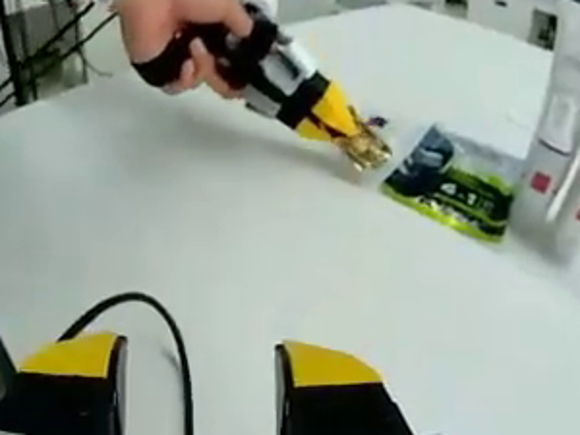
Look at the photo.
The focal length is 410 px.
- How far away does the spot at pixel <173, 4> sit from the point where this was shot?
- I'd estimate 256 millimetres.
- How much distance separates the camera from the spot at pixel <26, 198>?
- Roughly 288 millimetres from the viewpoint.
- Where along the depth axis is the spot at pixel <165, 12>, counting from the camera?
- The spot at pixel <165, 12> sits about 255 millimetres away.
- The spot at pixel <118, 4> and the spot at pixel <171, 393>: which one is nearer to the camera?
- That's the spot at pixel <171, 393>.
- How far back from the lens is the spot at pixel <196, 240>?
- Roughly 282 millimetres.
